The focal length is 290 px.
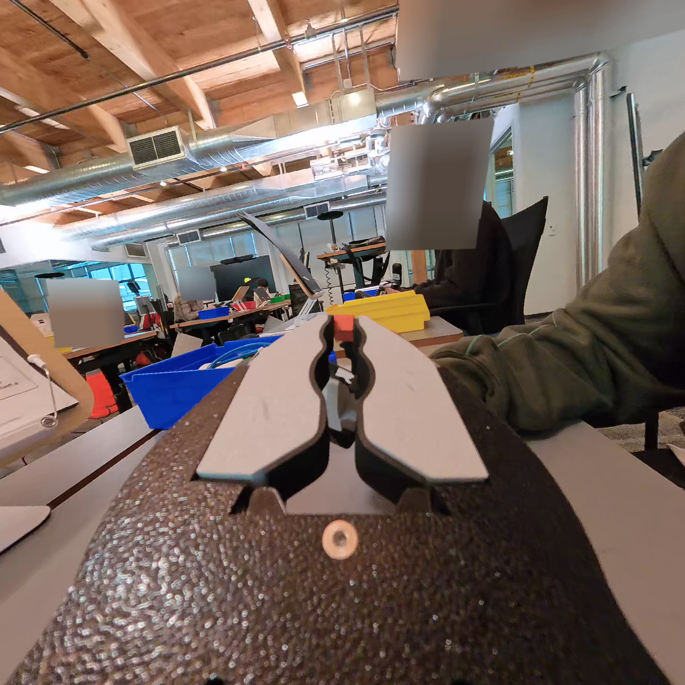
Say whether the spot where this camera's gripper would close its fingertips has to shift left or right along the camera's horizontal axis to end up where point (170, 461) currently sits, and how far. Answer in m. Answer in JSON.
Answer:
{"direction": "left", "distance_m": 0.039}

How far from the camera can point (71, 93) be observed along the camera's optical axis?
3.198m

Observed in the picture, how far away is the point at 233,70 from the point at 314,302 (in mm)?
3670

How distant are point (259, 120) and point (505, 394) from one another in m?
4.103

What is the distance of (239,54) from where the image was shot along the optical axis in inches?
94.79

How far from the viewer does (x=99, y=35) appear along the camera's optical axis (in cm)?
226.7

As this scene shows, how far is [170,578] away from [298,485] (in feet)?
0.101

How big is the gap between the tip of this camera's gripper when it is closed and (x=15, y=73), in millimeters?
4715

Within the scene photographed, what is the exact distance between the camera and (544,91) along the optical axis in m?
2.978

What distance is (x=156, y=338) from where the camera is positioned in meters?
4.963

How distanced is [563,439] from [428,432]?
298mm

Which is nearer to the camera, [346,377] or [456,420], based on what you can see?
[456,420]

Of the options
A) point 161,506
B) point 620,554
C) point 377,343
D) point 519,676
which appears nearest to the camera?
point 519,676

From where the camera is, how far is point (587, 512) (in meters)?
0.203

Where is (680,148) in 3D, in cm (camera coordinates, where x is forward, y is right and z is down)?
(26.1, 30.8, -17.6)

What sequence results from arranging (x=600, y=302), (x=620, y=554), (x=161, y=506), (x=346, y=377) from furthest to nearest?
(x=600, y=302), (x=346, y=377), (x=620, y=554), (x=161, y=506)

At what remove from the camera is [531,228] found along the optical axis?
100.0cm

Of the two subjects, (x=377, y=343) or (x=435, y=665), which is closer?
(x=435, y=665)

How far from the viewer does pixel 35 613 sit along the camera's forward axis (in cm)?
20.2

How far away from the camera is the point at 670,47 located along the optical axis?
2245mm

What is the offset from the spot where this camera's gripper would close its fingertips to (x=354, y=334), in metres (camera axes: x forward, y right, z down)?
(-0.022, 0.006, 0.007)

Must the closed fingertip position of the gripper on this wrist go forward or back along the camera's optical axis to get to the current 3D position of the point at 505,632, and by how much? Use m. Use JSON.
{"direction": "back", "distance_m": 0.103}

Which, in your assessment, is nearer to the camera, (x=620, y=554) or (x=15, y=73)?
(x=620, y=554)

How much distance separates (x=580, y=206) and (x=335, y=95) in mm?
2982

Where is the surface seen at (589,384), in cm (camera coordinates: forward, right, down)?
(31.1, 26.7, 4.5)

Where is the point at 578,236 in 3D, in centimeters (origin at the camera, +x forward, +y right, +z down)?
(329.6, 270.6, -122.1)

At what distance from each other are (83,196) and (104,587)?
556.9 cm
